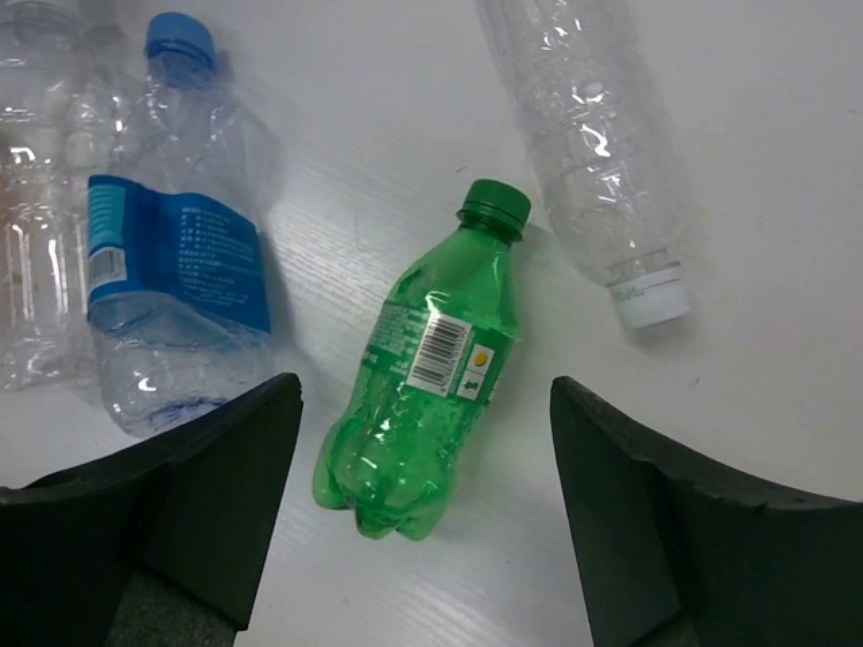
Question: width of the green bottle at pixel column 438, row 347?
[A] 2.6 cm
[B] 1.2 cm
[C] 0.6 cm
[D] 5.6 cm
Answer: D

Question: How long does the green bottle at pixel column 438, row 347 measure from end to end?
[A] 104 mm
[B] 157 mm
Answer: B

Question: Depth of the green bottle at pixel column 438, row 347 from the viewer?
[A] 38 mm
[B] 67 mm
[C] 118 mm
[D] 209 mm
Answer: D

